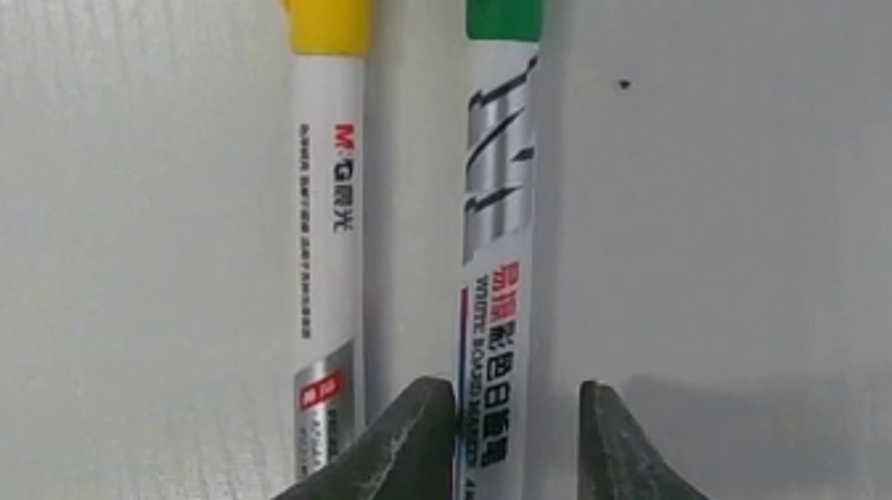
Q: Which side of the capped yellow pen located at (x=326, y=115), right or left as the camera sees it, would you poke so that it slides closer to the capped green pen located at (x=501, y=167)?
A: left
Q: As the camera sees it, on which side, left or right, is the capped yellow pen located at (x=326, y=115) free to be touched without a sideways swipe also catching the capped green pen located at (x=501, y=167)?
A: left
